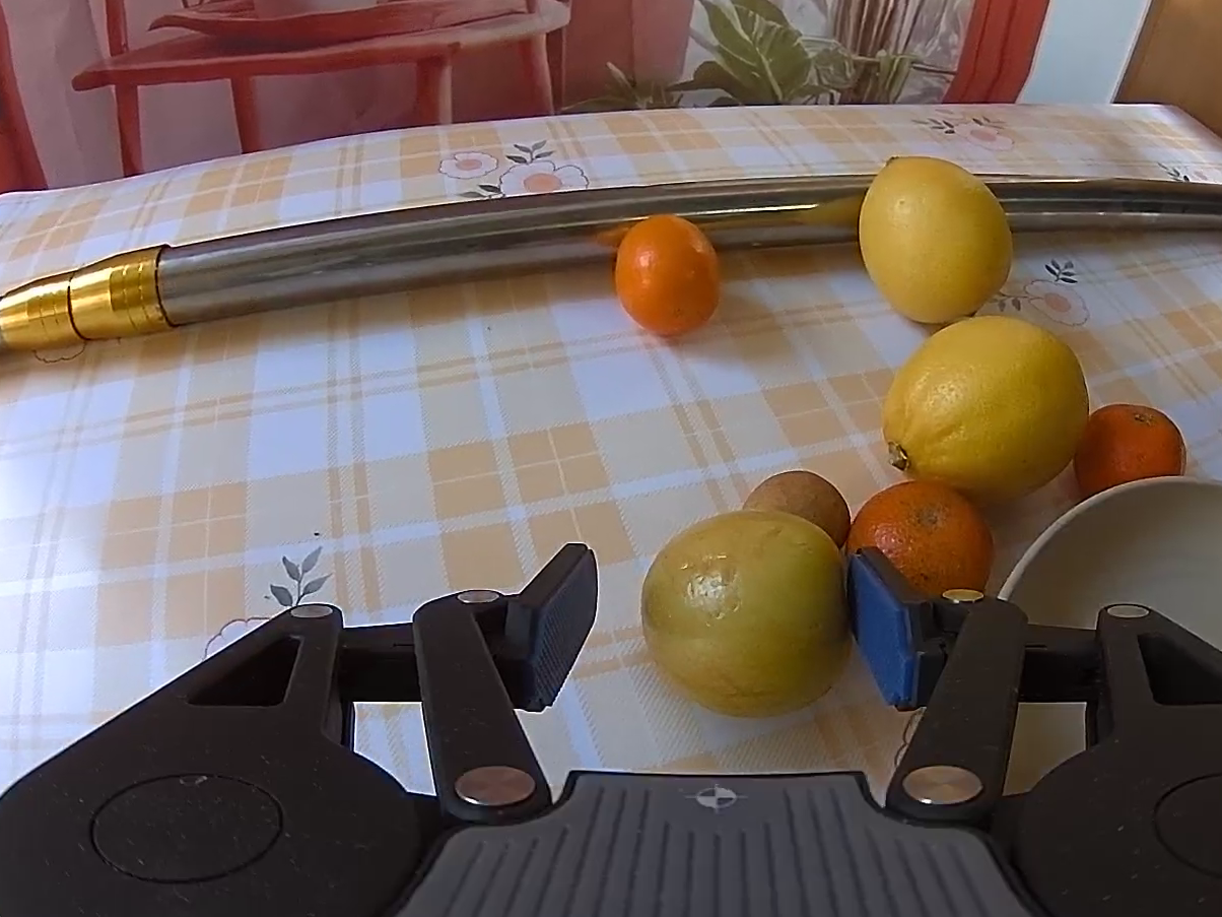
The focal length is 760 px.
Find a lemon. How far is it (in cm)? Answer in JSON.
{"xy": [934, 238], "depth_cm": 24.8}
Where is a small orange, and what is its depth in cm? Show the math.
Position in the image: (667, 275)
Edges: (656, 215), (676, 336)
Span in pixels = sqrt((676 - 656)**2 + (336 - 215)**2) = 123 px
True span ~ 4.0 cm
Distance = focal length * true span / span in pixels = 760 * 4.0 / 123 = 24.7 cm
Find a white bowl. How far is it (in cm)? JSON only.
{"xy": [1158, 537], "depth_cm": 19.9}
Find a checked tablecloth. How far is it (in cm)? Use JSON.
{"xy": [224, 426], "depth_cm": 20.0}
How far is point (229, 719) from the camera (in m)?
0.061
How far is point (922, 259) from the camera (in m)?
0.251
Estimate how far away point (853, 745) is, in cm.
16.4
